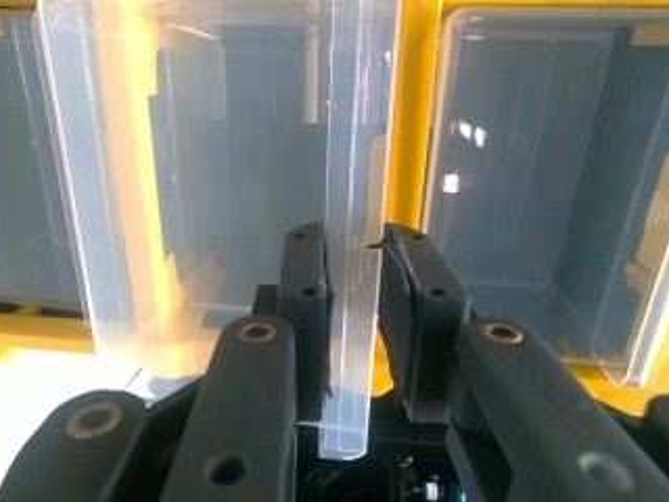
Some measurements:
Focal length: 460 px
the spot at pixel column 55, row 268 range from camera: 7 inches
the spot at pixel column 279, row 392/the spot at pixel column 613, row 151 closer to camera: the spot at pixel column 279, row 392
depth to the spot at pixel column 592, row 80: 8 inches
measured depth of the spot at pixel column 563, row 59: 7 inches
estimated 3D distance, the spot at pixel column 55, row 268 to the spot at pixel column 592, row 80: 9 inches
